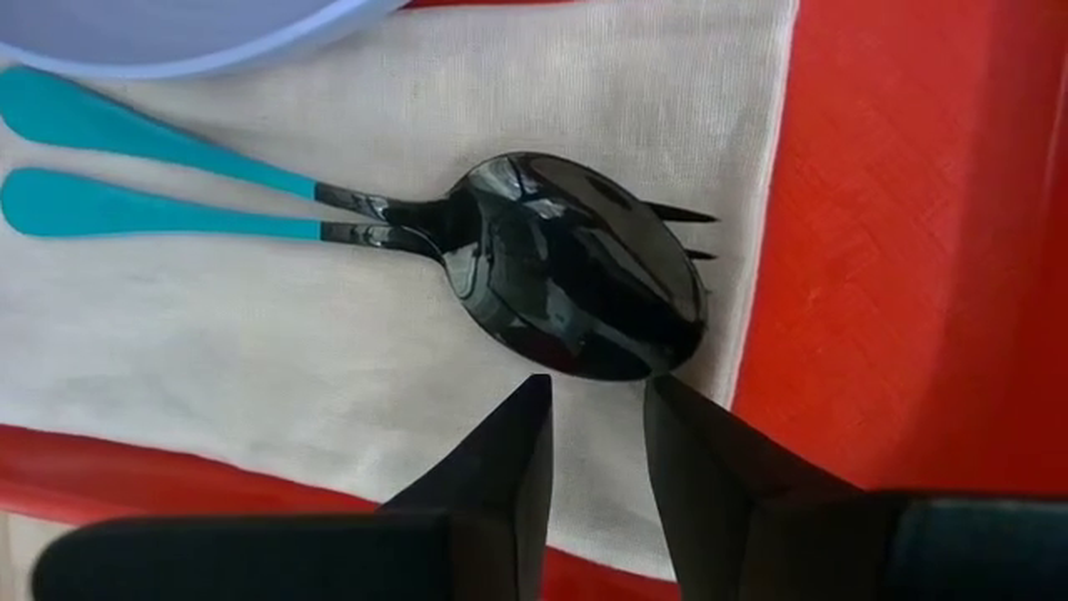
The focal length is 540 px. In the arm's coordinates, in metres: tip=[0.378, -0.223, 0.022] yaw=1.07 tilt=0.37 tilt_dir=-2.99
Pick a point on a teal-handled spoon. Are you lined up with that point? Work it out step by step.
Teal-handled spoon: at (576, 286)
Where the gripper would land: (599, 387)
Gap right in the image ≈ -0.005 m
Gap up in the image ≈ 0.021 m
Image right, in the arm's axes = (cos(yaw), sin(yaw)) = (cos(1.07), sin(1.07)) = (0.480, 0.877)
Image up, in the arm's axes = (-sin(yaw), cos(yaw)) = (-0.877, 0.480)
Move = gap right × image right + gap up × image up = -0.005 × (0.480, 0.877) + 0.021 × (-0.877, 0.480) = (-0.021, 0.006) m
New position = tip + move = (0.378, -0.223) + (-0.021, 0.006) = (0.357, -0.217) m
Distance to move = √((-0.021)² + 0.006²) = 0.022 m
Lined up (within 0.02 m)? 0.022 ≥ 0.02, so no
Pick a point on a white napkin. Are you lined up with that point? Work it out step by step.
White napkin: at (252, 343)
Where the gripper would land: (599, 387)
Gap right in the image ≈ -0.093 m
Gap up in the image ≈ 0.005 m
Image right, in the arm's axes = (cos(yaw), sin(yaw)) = (cos(1.07), sin(1.07)) = (0.480, 0.877)
Image up, in the arm's axes = (-sin(yaw), cos(yaw)) = (-0.877, 0.480)
Move = gap right × image right + gap up × image up = -0.093 × (0.480, 0.877) + 0.005 × (-0.877, 0.480) = (-0.049, -0.079) m
New position = tip + move = (0.378, -0.223) + (-0.049, -0.079) = (0.329, -0.302) m
Distance to move = √((-0.049)² + (-0.079)²) = 0.093 m
Lined up (within 0.02 m)? 0.093 ≥ 0.02, so no
